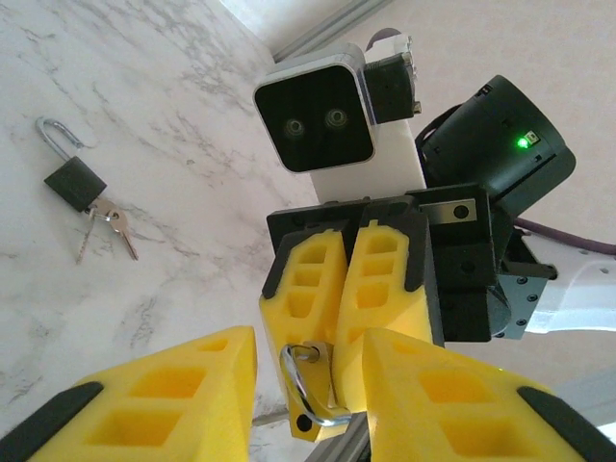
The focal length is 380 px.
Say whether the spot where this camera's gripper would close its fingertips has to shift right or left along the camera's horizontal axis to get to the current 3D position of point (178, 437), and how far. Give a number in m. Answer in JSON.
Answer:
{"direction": "left", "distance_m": 0.019}

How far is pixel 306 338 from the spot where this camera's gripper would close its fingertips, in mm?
16

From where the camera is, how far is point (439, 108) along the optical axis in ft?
2.436

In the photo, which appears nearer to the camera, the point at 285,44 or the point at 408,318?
the point at 408,318

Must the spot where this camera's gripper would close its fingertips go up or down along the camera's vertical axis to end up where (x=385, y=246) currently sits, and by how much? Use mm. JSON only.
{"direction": "up", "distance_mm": 23}

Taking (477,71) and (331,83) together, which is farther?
(477,71)

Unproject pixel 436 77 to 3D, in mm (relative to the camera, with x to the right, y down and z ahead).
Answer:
(259, -303, 748)

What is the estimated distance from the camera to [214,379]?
0.219 ft

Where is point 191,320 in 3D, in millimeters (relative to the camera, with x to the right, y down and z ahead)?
(-91, 72, 297)

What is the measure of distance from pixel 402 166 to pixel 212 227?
249 millimetres

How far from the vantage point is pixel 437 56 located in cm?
75.0

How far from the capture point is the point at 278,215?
0.178m

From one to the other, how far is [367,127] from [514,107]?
108 mm

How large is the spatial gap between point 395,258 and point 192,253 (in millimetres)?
246

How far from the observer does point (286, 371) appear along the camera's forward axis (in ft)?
0.332

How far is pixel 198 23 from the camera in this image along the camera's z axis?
1.832 feet

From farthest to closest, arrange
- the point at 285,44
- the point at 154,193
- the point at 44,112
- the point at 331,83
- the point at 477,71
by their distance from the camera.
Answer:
the point at 285,44, the point at 477,71, the point at 154,193, the point at 44,112, the point at 331,83

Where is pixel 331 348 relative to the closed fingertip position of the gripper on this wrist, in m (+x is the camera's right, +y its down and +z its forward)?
(0.006, 0.004, 0.012)

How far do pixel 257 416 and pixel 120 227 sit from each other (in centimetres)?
18.9

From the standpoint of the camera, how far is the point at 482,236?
16.0cm

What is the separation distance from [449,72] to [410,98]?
2.270ft

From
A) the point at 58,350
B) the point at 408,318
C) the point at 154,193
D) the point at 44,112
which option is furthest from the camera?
the point at 154,193

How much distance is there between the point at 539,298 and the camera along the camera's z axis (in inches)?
9.50

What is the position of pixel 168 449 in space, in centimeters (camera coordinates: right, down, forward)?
(-1.9, 3.0, 5.0)

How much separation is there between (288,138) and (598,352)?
28.18 inches

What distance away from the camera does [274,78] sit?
14.0 cm

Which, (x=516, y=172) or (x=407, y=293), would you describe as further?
(x=516, y=172)
